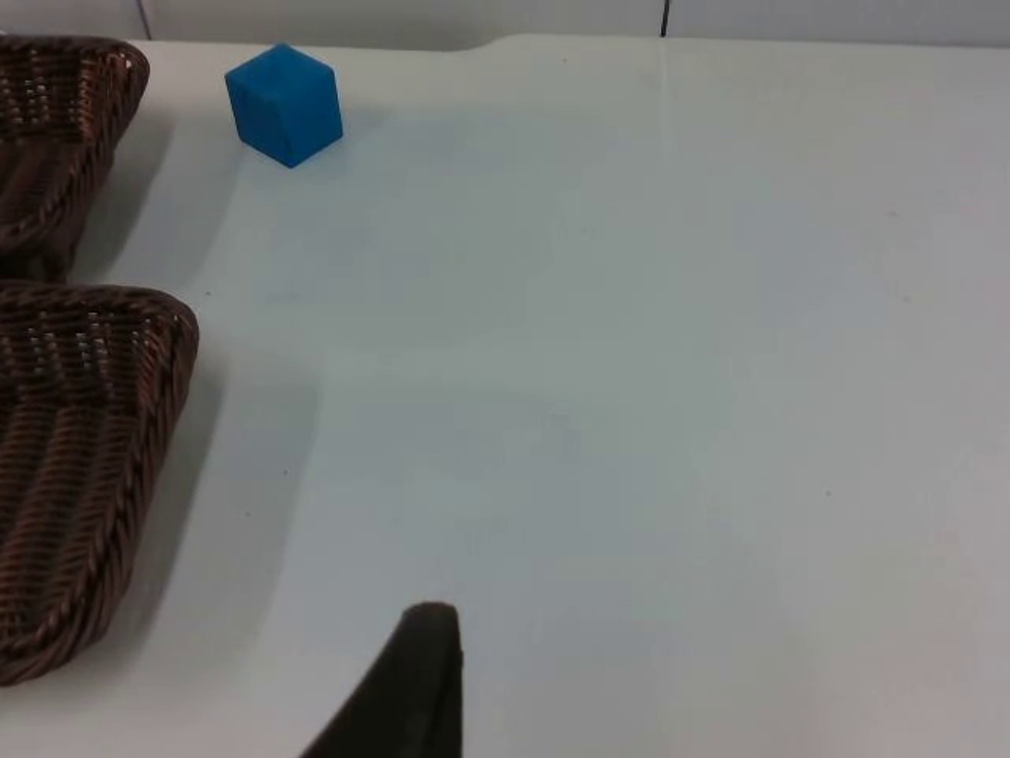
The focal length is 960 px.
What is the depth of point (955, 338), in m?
0.530
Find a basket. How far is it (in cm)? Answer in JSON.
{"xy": [97, 359], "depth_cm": 47.0}
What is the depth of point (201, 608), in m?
0.425
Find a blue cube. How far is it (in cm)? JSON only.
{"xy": [281, 93], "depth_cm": 59.3}
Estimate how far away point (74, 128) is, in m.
0.615
